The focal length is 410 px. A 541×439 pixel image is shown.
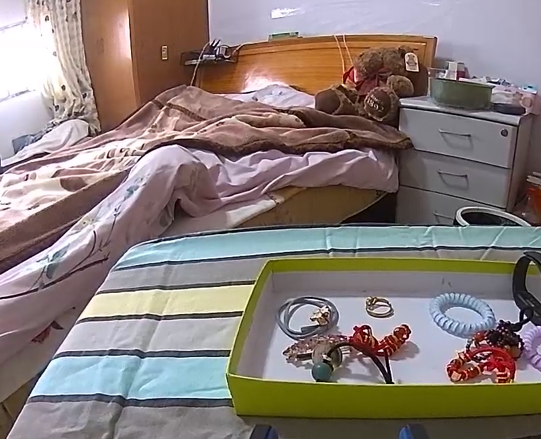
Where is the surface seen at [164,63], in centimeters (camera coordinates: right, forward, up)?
(-65.8, 230.3, 97.6)

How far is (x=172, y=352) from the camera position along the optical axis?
302 millimetres

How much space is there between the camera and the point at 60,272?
0.583m

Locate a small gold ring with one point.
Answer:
[378, 303]

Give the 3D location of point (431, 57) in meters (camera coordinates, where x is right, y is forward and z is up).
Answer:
(0.613, 1.508, 0.708)

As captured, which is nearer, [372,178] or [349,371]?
[349,371]

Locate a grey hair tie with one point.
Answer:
(303, 309)

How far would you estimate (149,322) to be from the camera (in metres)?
0.343

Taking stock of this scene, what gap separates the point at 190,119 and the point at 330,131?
2.856ft

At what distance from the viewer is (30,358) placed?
1.837ft

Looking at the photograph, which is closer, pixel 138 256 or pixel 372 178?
pixel 138 256

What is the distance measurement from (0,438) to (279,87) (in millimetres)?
1845

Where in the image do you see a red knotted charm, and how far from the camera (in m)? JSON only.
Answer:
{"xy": [479, 364], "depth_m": 0.238}

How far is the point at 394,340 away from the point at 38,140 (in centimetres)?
282.7

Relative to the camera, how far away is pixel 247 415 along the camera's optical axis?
0.769 feet

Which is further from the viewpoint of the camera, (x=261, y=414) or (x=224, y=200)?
(x=224, y=200)

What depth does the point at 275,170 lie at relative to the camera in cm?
102.4

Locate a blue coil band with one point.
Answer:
[462, 313]

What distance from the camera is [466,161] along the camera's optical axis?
1.188 meters

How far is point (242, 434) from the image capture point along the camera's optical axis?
220 mm
